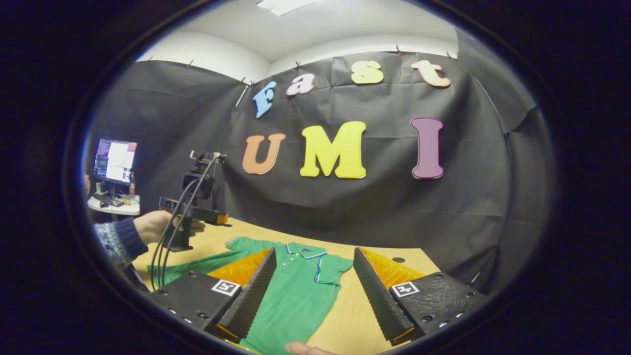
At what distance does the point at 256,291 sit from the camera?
76 millimetres

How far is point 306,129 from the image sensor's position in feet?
2.805

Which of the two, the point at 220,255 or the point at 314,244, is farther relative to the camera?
the point at 314,244

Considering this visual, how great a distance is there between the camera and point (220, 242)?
55.1cm

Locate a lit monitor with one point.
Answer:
(114, 160)

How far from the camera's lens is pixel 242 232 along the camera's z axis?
2.381 ft

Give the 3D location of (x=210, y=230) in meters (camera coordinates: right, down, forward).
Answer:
(-0.570, 0.290, 0.662)

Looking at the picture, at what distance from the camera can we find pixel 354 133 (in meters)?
0.725

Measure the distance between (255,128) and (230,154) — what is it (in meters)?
0.289

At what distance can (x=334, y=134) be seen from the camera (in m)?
0.776

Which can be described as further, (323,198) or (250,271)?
(323,198)

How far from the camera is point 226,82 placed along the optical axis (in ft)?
3.373

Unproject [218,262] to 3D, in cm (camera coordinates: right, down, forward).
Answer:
(-33.7, 31.3, 39.3)

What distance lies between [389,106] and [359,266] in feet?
2.678

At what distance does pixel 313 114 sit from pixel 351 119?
0.787ft

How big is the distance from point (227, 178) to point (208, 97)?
83.8 cm

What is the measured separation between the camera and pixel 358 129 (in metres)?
0.718
